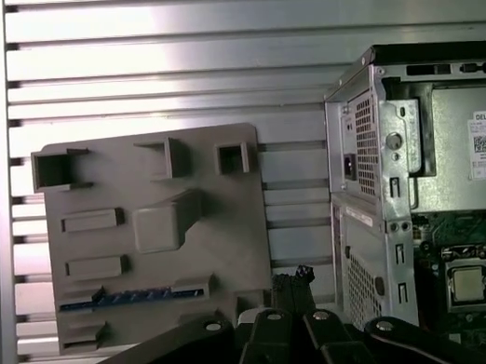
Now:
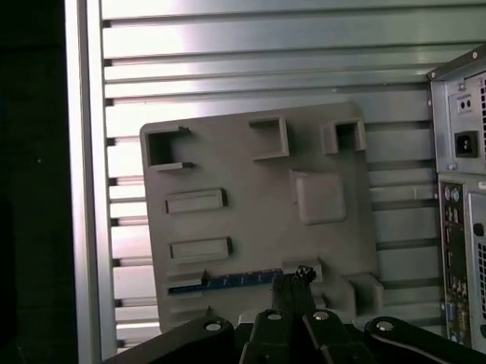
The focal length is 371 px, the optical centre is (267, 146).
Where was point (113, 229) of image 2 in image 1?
[16, 246]
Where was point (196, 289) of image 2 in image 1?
[88, 306]
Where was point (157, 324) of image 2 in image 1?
[57, 339]
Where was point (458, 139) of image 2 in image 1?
[345, 160]
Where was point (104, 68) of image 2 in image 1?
[8, 90]
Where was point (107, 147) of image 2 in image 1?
[10, 167]
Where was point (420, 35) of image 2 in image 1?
[317, 57]
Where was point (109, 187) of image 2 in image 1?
[12, 206]
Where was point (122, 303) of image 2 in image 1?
[27, 319]
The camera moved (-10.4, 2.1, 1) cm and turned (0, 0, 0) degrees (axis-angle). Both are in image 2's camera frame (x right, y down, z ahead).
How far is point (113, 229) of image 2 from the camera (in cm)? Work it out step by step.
In image 1: (16, 246)
Lens distortion: small
Corrected for the turn = (16, 246) rotated by (0, 0, 0) degrees = (16, 246)
Disparity in x = 16 - 113 = -97 px
Pixels from centre = 16 - 267 = -251 px
Depth = (focal length · move right - pixels from centre · move ahead) / disparity = (371 · (-10.4) - (-251) · 1) / (-97) = (-3858.4 - (-251)) / (-97) = -3607.4 / (-97) = 37.2 cm
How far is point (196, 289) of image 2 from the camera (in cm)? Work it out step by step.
In image 1: (88, 306)
Lens distortion: small
Corrected for the turn = (88, 306) rotated by (0, 0, 0) degrees = (88, 306)
Disparity in x = 88 - 196 = -108 px
Pixels from centre = 88 - 267 = -179 px
Depth = (focal length · move right - pixels from centre · move ahead) / disparity = (371 · (-10.4) - (-179) · 1) / (-108) = (-3858.4 - (-179)) / (-108) = -3679.4 / (-108) = 34.1 cm
